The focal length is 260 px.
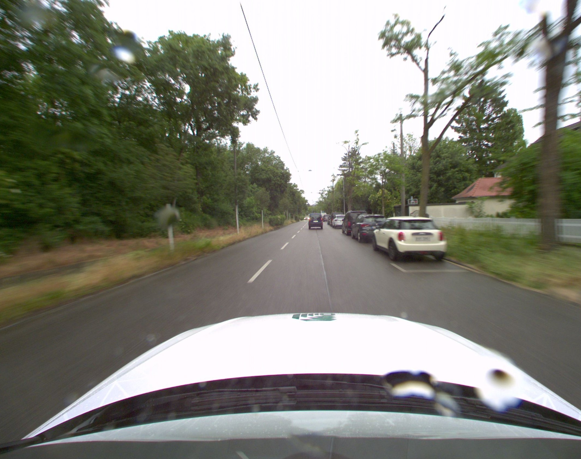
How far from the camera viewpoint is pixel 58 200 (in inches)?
496

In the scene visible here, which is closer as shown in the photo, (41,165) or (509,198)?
(509,198)

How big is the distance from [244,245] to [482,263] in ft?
37.2

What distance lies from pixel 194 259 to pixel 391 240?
24.8ft

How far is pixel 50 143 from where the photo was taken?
45.7ft

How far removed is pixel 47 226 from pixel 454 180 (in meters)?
37.5

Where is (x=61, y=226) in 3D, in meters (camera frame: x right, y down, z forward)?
(-11.96, -0.19, 14.88)

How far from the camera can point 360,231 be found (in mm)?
13819

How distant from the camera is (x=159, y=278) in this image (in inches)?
293

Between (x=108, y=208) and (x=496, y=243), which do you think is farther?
(x=108, y=208)

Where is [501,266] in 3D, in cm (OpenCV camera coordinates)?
(510, 88, 603)

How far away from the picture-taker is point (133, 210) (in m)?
17.3

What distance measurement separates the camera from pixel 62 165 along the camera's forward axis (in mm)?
13658

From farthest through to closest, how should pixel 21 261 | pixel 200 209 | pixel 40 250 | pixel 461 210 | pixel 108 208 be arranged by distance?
pixel 200 209 > pixel 461 210 > pixel 108 208 > pixel 40 250 > pixel 21 261

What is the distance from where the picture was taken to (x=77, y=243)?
14.4m

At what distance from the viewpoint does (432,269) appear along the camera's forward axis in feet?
22.7

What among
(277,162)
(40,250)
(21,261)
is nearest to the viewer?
(21,261)

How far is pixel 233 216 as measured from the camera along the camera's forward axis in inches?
1619

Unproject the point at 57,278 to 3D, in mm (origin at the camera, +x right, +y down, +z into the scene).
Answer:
(-5511, 1125, 6832)

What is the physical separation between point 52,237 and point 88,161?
486 cm

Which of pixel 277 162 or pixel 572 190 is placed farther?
pixel 277 162

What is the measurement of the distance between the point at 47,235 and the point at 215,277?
1023 cm

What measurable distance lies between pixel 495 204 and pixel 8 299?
28.8m
